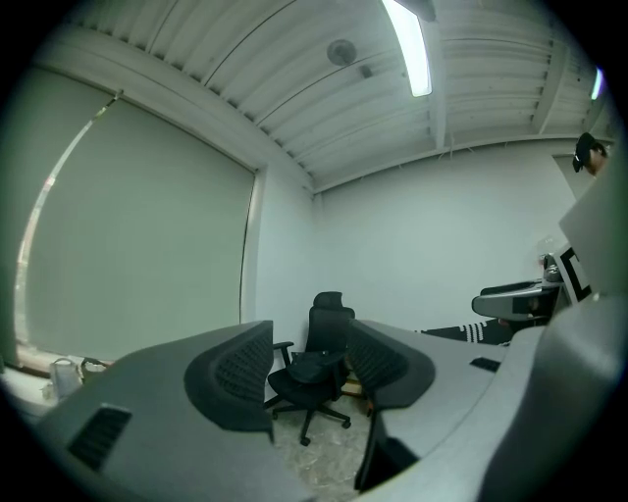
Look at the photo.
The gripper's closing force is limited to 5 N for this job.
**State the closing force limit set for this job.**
5 N

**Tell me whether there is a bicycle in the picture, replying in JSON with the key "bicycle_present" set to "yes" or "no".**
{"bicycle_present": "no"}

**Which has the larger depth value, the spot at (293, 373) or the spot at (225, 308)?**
the spot at (225, 308)

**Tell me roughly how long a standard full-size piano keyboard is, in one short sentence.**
A standard 88-key piano keyboard is about 1.2 metres long.

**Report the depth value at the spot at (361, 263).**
approximately 7.0 feet

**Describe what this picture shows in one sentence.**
A wide fisheye view shows a white-walled room with a black office chair, grey surfaces in the foreground, a large covered window and a person in a black cap at the right edge.

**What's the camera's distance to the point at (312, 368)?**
approximately 3.5 feet

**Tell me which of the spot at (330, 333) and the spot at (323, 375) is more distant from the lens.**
the spot at (330, 333)

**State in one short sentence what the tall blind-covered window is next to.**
The window is next to a white wall.

